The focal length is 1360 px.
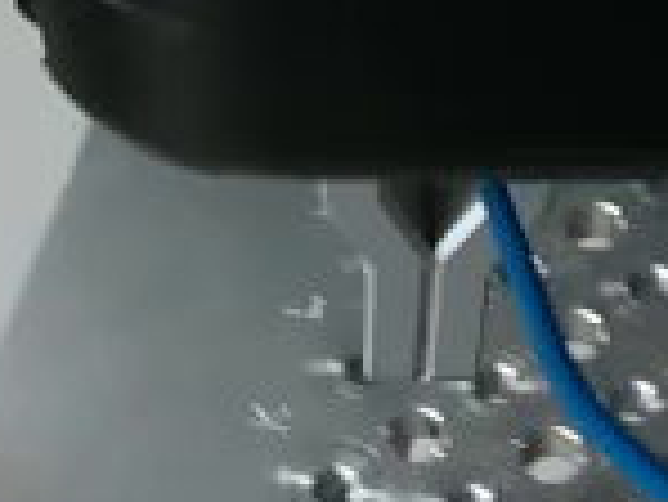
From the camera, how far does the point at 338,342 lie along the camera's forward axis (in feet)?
0.69

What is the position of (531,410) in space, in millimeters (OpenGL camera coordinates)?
(29, -23, -200)

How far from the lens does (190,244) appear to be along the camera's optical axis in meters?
0.23

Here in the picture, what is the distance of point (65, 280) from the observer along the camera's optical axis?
22.7 cm

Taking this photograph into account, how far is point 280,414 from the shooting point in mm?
206

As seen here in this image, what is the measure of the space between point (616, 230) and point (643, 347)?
21mm

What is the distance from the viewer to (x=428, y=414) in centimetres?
20.2

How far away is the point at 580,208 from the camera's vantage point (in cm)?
21.6

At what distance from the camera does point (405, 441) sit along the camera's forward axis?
0.657 ft

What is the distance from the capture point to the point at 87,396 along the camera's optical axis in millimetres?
214

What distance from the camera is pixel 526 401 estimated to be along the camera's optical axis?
0.657 feet

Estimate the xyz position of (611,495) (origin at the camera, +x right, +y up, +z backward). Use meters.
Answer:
(0.039, -0.034, -0.191)

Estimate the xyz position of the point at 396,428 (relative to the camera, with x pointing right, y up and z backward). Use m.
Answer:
(0.009, -0.026, -0.201)

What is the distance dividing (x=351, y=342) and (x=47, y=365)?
50 mm
